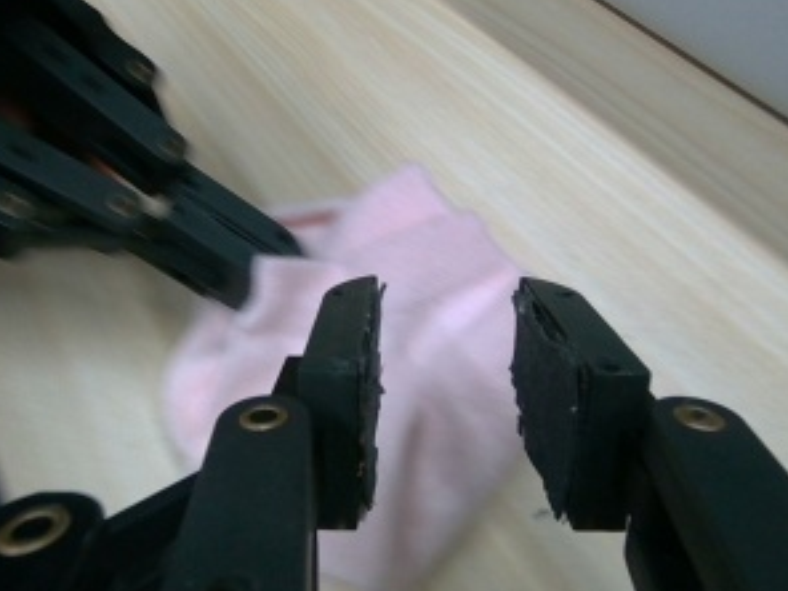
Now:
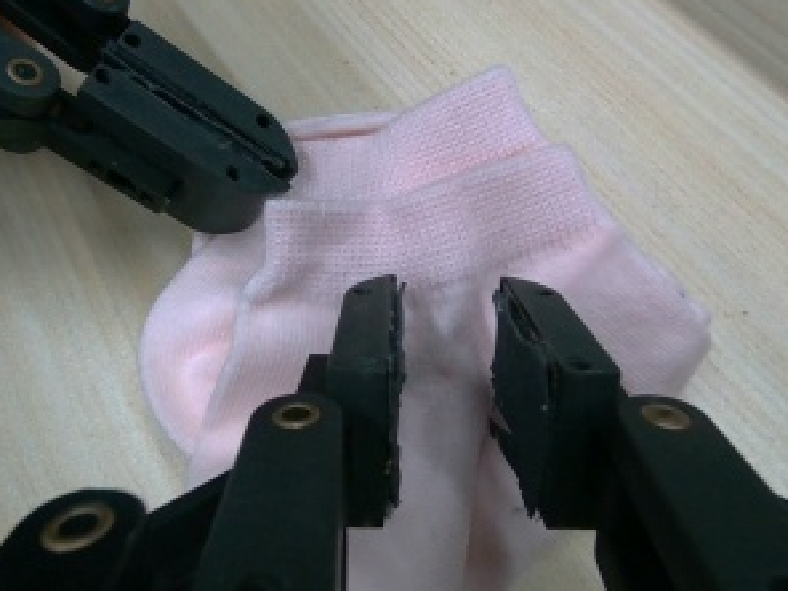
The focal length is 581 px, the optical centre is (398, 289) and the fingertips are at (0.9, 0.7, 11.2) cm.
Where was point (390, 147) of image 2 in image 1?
[353, 224]
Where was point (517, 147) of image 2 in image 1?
[435, 214]
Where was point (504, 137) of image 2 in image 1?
[425, 207]
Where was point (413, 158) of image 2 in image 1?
[364, 227]
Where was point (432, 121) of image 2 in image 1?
[383, 204]
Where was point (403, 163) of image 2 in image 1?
[357, 231]
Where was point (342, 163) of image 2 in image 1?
[319, 237]
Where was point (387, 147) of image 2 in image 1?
[351, 224]
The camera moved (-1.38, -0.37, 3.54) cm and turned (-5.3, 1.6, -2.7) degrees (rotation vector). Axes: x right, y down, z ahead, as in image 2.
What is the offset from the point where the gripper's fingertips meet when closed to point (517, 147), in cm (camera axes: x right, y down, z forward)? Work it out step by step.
In image 1: (435, 214)
Lens distortion: small
With the camera's turn undone = (435, 214) rotated by (5.3, -1.6, 2.7) degrees = (424, 160)
Parallax in x = 424 - 517 = -93 px
Pixels from centre = 424 - 398 = 26 px
Depth = (focal length · move right - pixels from centre · move ahead) / parallax = (581 · (-1.38) - 26 · 3.54) / (-93) = (-801.78 - 92.04) / (-93) = -893.82 / (-93) = 9.6 cm
Right of the camera = (x - centre x) · depth / focal length = (517 - 398) · 9.6 / 581 = 2.0 cm
Down from the camera = (y - centre y) · depth / focal length = (147 - 289) · 9.6 / 581 = -2.3 cm
From the fingertips = (right, down, depth) - fingertips = (2.0, -2.3, 9.6) - (0.9, 0.7, 11.2) = (1.1, -3.0, -1.6) cm
Between the fingers? no
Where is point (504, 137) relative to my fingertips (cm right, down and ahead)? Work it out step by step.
In image 1: (425, 207)
Lens distortion: small
With the camera's turn undone = (425, 207) rotated by (5.3, -1.6, 2.7) degrees = (414, 152)
Parallax in x = 414 - 504 = -90 px
Pixels from centre = 414 - 398 = 16 px
Depth = (focal length · move right - pixels from centre · move ahead) / parallax = (581 · (-1.38) - 16 · 3.54) / (-90) = (-801.78 - 56.64) / (-90) = -858.42 / (-90) = 9.5 cm
Right of the camera = (x - centre x) · depth / focal length = (504 - 398) · 9.5 / 581 = 1.7 cm
Down from the camera = (y - centre y) · depth / focal length = (137 - 289) · 9.5 / 581 = -2.5 cm
From the fingertips = (right, down, depth) - fingertips = (1.7, -2.5, 9.5) - (0.9, 0.7, 11.2) = (0.8, -3.2, -1.7) cm
Between the fingers? no
